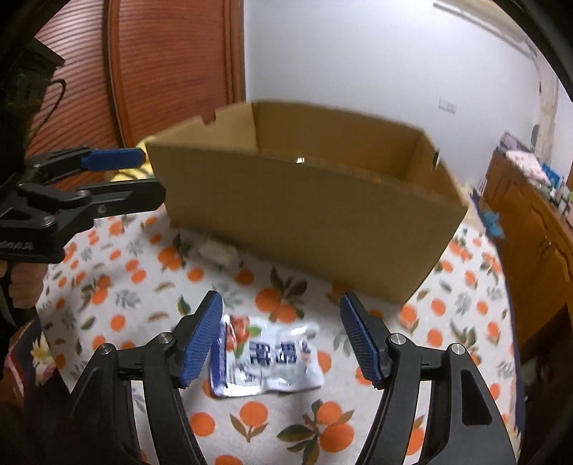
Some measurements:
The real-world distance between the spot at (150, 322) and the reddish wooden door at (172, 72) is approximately 100.6 centimetres.
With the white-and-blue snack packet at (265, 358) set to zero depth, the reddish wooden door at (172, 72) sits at 52.6 centimetres.
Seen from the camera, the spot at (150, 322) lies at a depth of 17.4 centimetres.
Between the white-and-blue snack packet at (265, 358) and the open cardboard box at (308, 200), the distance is 12.1 centimetres.
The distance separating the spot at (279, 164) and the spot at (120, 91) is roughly 83.8 centimetres.
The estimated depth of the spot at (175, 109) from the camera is 79.3 centimetres.
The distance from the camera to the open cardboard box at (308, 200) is 15.6 centimetres.
